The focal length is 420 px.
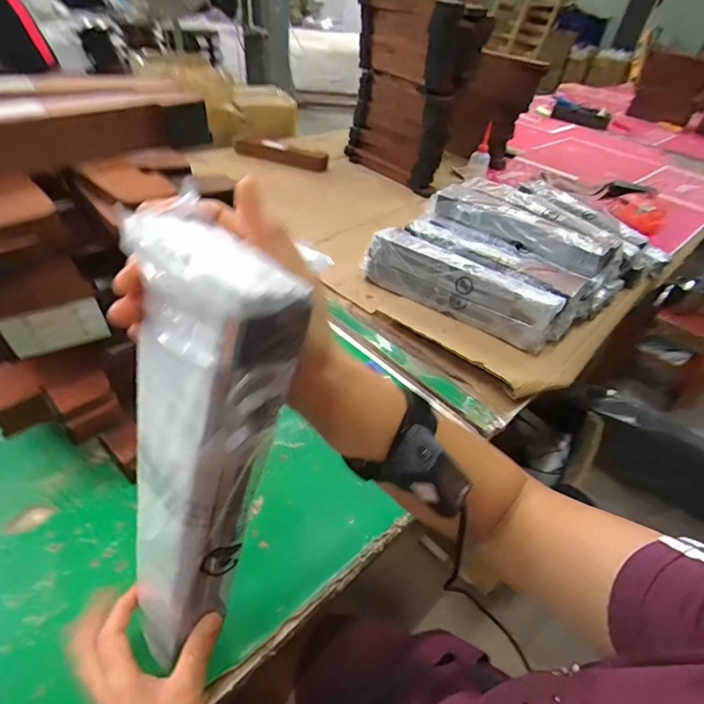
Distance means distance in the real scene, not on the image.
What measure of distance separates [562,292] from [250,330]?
704mm

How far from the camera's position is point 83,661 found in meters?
0.325

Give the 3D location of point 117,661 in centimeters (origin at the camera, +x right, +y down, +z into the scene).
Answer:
(-17.4, 22.9, 31.0)

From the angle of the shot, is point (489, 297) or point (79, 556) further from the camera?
point (489, 297)

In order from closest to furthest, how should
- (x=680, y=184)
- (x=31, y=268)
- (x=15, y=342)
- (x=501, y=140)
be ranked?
(x=15, y=342) → (x=31, y=268) → (x=501, y=140) → (x=680, y=184)

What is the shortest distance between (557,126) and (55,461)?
2407 mm

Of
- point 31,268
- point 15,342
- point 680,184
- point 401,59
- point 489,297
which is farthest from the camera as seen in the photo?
point 680,184

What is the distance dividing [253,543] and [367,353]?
1.174ft

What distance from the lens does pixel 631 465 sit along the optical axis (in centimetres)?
126.5

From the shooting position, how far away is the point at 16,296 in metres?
0.432

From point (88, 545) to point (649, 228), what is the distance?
1.548 m

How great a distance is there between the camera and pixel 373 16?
1.079 m

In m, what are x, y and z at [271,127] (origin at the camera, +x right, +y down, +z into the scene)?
(-0.297, -0.831, 1.541)

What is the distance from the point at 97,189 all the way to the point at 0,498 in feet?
1.218

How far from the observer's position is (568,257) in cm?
78.8

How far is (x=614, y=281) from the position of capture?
88.6 cm

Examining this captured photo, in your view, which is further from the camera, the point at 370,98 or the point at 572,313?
the point at 370,98

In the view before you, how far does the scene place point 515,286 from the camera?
733 mm

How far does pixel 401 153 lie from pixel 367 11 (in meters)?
0.362

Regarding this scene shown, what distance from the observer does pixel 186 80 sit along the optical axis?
1.263 metres

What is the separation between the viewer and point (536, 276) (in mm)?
775

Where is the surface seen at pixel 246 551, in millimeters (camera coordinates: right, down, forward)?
(-120, 227, 475)

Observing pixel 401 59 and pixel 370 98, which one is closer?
pixel 401 59
